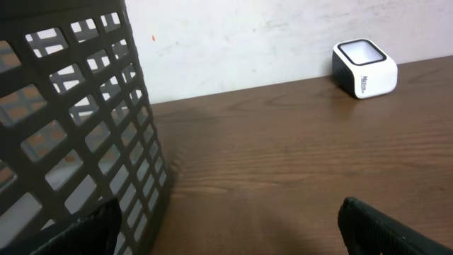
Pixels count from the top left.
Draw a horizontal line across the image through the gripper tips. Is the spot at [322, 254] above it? No.
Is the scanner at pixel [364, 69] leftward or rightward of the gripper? Right.
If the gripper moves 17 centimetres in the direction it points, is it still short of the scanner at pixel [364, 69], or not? Yes.
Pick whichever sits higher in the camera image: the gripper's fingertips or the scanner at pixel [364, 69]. The scanner at pixel [364, 69].
